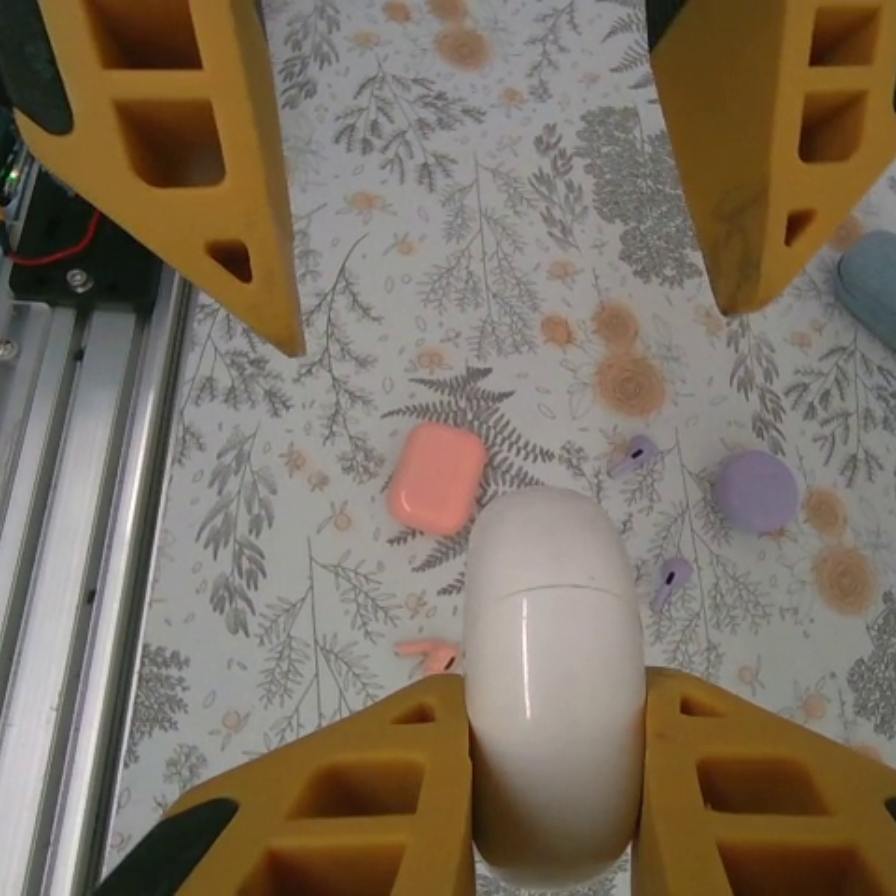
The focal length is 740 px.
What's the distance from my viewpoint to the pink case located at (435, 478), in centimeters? Approximately 38.8 centimeters.
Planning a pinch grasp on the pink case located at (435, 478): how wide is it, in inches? About 1.8 inches across.
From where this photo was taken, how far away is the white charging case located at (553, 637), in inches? About 3.0 inches from the camera.
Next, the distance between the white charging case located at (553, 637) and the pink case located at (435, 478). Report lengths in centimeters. Best guess: 31.7 centimeters.
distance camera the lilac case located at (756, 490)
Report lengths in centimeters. Around 42.4 centimeters.
